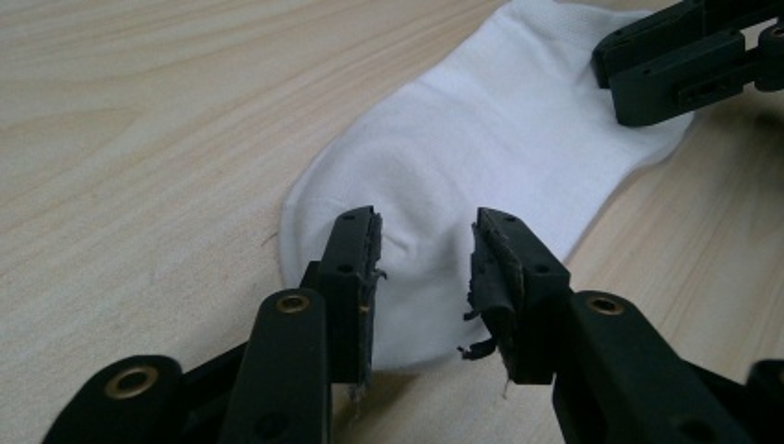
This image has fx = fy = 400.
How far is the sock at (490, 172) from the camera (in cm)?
14.2
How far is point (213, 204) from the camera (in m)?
0.115
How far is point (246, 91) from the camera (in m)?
0.137
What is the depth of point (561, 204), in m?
0.140
